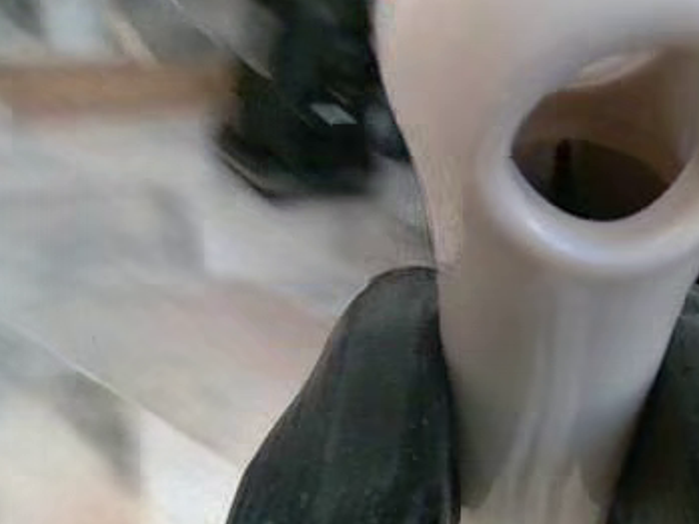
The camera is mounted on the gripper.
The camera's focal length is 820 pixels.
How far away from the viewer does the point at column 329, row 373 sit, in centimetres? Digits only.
7.2
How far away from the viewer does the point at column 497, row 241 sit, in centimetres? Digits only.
6.1
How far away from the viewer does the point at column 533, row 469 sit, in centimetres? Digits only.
7.7
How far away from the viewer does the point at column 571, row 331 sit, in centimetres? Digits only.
6.3
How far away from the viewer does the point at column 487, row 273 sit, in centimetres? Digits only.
6.3
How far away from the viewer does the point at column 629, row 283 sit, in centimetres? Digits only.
6.1
